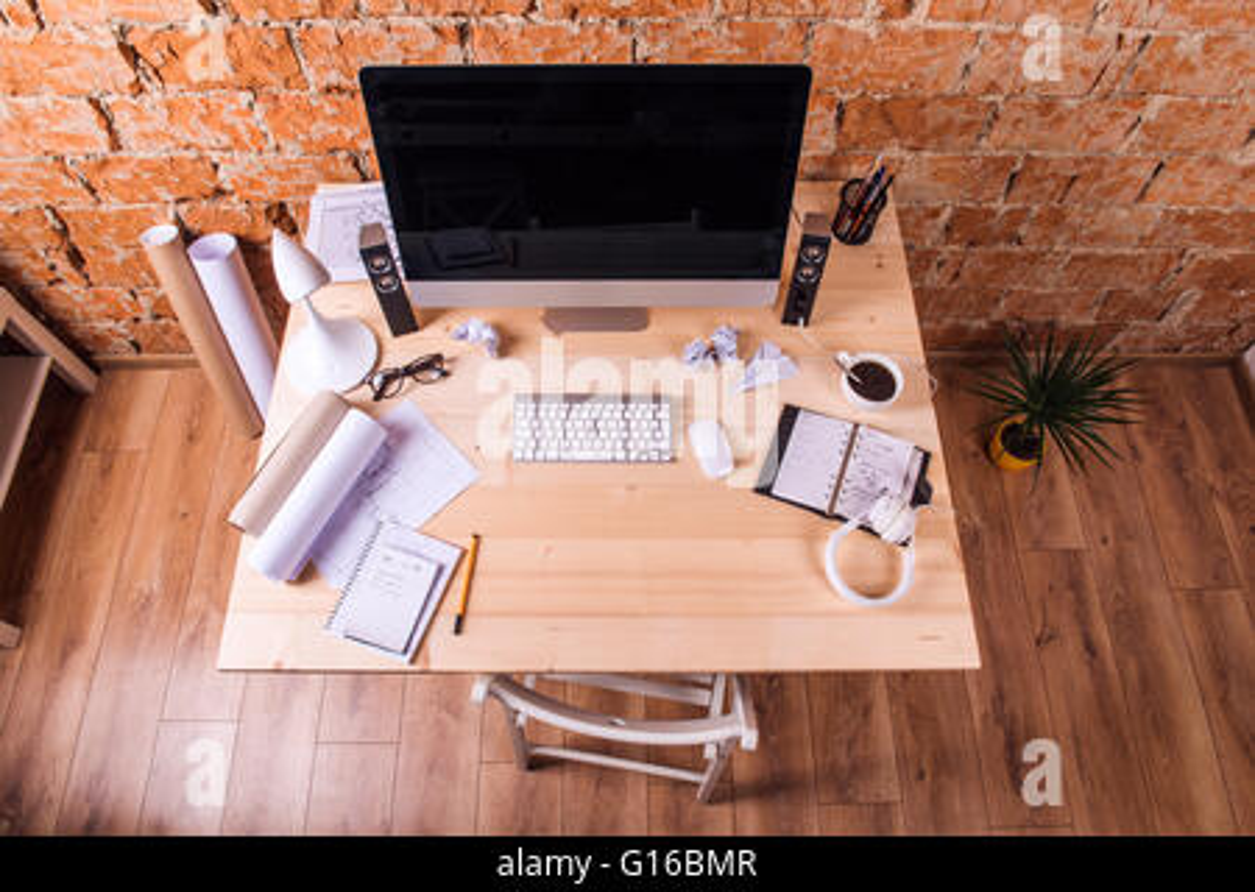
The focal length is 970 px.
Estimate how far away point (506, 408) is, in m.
1.691
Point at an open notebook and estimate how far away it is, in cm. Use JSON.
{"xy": [840, 466], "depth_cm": 163.2}
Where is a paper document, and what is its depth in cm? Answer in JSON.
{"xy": [394, 489], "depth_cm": 161.5}
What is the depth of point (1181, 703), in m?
2.176
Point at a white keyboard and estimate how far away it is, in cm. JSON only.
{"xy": [592, 427], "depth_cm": 166.0}
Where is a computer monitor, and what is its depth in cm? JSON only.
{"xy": [589, 182], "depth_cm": 152.8}
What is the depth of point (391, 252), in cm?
163.9
